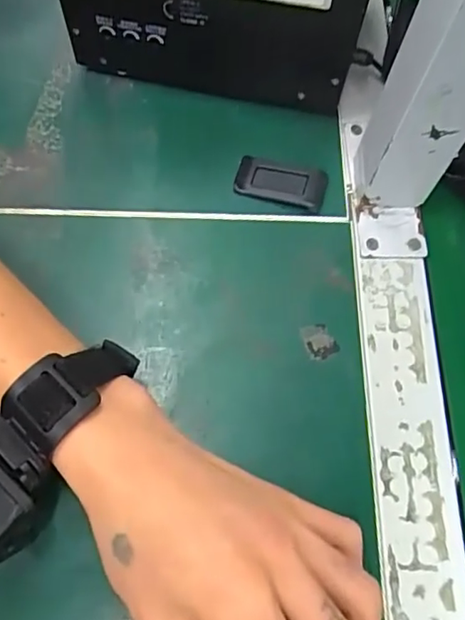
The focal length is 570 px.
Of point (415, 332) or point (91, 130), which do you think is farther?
point (91, 130)

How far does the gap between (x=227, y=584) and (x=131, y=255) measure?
19.2 centimetres

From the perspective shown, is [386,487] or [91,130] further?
[91,130]

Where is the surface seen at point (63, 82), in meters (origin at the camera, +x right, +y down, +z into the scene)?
(-0.117, -0.158, 0.377)

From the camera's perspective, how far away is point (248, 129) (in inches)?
14.64

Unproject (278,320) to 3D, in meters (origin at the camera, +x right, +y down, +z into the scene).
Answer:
(0.025, 0.005, 0.327)

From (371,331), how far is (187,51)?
20.6 cm

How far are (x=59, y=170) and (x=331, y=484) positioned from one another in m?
0.249

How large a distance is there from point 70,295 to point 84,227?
4.4 cm

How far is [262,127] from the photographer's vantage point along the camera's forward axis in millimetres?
376

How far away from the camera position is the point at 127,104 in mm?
376

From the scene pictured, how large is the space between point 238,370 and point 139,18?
0.217 meters

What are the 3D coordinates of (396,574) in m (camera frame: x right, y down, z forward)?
(0.077, 0.126, 0.284)

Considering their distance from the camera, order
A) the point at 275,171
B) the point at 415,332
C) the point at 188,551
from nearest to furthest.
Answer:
the point at 188,551 < the point at 415,332 < the point at 275,171

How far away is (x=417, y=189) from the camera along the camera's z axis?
336 millimetres

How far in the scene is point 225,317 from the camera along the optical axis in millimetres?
327

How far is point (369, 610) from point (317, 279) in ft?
0.555

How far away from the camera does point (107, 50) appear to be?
1.196ft

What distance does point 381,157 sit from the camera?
310mm

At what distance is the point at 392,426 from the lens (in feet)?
1.013

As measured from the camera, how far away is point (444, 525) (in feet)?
0.963

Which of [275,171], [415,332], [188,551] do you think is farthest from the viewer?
[275,171]

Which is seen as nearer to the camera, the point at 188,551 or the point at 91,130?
the point at 188,551
